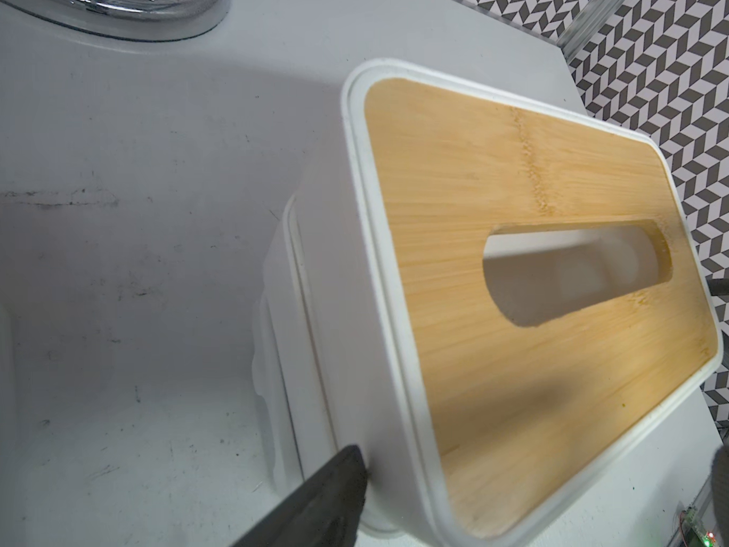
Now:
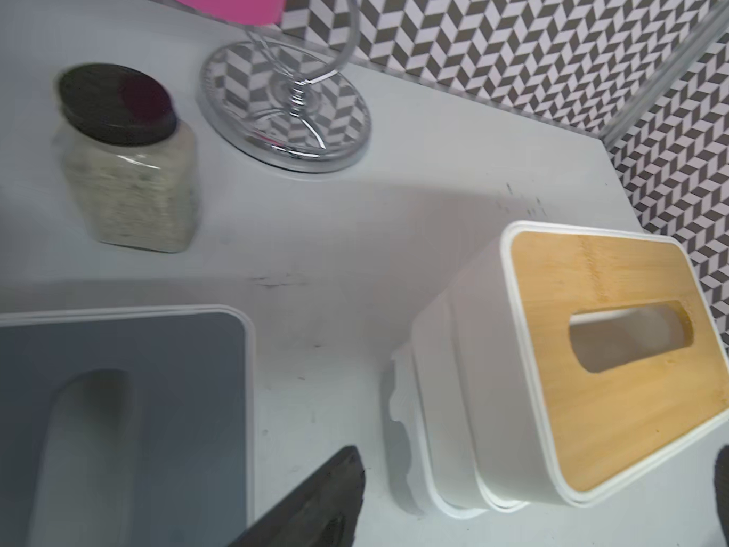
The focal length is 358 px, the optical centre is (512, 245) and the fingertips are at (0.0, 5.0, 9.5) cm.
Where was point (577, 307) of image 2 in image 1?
[502, 221]
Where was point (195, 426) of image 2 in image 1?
out of view
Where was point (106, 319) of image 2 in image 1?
out of view
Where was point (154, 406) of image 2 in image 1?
out of view
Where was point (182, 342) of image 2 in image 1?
out of view
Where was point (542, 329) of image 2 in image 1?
[435, 254]
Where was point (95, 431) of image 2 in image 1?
out of view
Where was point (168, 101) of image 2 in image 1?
out of view
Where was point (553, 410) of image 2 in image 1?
[451, 396]
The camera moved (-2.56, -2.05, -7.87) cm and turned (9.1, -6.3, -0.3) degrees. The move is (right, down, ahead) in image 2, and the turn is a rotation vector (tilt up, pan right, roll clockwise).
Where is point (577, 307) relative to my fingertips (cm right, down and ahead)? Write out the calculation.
Same point in image 1: (502, 221)
Lens distortion: small
Without the rotation = (502, 221) rotated by (-9.1, 6.3, 0.3) degrees = (542, 278)
Disparity in x = 542 - 577 = -35 px
Pixels from centre = 542 - 512 = 30 px
Depth = (focal length × move right - pixels from centre × move ahead) / disparity = (358 × (-2.56) - 30 × (-7.87)) / (-35) = (-916.48 - (-236.1)) / (-35) = -680.38 / (-35) = 19.4 cm
Right of the camera ≈ 3.5 cm
Down from the camera ≈ 3.1 cm
Offset = (right, down, depth) - fingertips = (3.5, 3.1, 19.4) - (0.0, 5.0, 9.5) = (3.5, -1.9, 9.9) cm
Is that point where the fingertips would close? no
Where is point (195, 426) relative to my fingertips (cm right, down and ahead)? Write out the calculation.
Same point in image 1: out of view, so can't triangulate
Depth by eye ≈ 19.5 cm
Right of the camera ≈ -17.4 cm
Down from the camera ≈ 9.2 cm
Offset = (right, down, depth) - fingertips = (-17.4, 9.2, 19.5) - (0.0, 5.0, 9.5) = (-17.4, 4.2, 10.0) cm
Is that point where the fingertips would close? no
